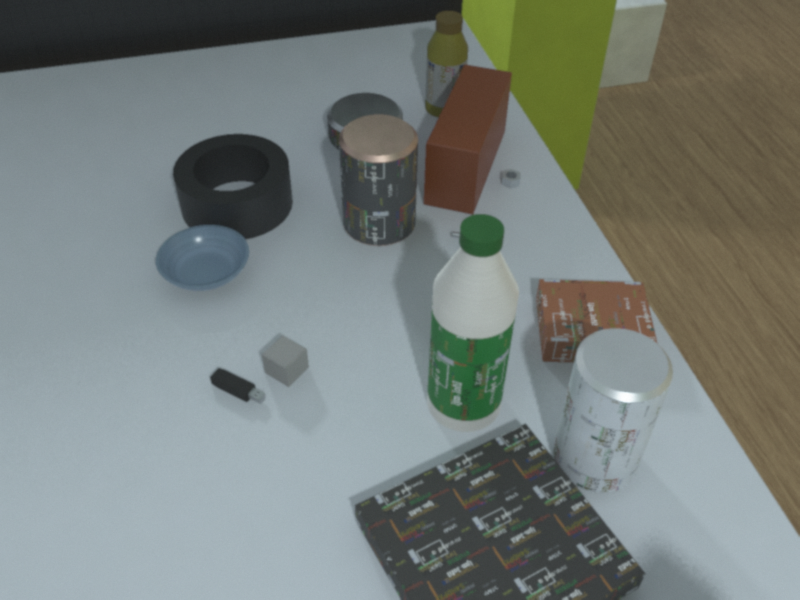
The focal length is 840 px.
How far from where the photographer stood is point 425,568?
0.57 m

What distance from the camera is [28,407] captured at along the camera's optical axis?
2.284 ft

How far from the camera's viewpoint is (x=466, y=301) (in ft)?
1.92

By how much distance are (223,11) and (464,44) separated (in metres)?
0.36

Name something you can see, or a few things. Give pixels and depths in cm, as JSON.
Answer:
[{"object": "bowl", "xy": [202, 257], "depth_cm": 81.8}]

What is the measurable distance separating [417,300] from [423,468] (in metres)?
0.18

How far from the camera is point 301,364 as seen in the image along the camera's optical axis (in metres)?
0.71

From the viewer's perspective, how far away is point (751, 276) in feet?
6.42

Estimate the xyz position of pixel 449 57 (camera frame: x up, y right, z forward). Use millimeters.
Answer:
(270, 55, 937)

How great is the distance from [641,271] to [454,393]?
4.657ft

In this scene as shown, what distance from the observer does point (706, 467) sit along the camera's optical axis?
26.08 inches

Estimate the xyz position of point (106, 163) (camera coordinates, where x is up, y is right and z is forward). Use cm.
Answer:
(15.0, -32.3, 92.7)

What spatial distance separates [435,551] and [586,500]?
0.12 meters

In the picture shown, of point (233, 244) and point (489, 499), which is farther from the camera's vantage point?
point (233, 244)

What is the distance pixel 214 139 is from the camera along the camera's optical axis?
2.884 ft

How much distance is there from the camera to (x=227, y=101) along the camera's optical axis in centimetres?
101.5

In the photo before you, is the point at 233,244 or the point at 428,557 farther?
the point at 233,244

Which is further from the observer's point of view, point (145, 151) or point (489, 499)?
point (145, 151)
